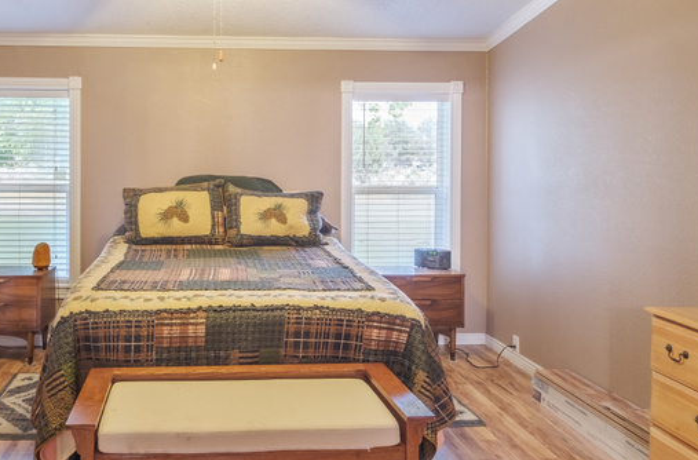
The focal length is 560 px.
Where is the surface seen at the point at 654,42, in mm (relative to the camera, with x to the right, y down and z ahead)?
(1245, -803, 2699)

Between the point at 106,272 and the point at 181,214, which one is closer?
the point at 106,272

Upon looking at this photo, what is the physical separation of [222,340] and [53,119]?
9.22 ft

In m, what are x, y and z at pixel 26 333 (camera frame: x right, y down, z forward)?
(-2.15, 0.70, 3.34)

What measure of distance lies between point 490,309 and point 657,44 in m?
2.26

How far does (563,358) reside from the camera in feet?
11.2

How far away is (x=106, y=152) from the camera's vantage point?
387 centimetres

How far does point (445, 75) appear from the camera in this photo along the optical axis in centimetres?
445

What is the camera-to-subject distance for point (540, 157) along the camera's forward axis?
12.1ft

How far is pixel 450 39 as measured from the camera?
172 inches

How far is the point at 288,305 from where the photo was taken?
80.4 inches

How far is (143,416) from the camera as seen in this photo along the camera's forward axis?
1.48m

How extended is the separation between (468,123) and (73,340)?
11.3ft

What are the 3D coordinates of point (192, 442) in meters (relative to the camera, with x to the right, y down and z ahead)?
(-0.43, 0.57, 1.44)

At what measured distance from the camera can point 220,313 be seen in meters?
1.97

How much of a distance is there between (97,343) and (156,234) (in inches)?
61.1

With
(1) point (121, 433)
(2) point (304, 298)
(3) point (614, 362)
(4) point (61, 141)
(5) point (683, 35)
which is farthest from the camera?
(4) point (61, 141)

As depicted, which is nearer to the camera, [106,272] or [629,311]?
[106,272]

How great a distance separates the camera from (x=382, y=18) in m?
3.78

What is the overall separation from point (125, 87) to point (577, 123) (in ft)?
9.63

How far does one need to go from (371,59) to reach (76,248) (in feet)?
8.68

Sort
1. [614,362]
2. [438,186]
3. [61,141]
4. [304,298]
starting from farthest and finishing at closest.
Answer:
1. [438,186]
2. [61,141]
3. [614,362]
4. [304,298]

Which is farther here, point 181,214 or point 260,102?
point 260,102
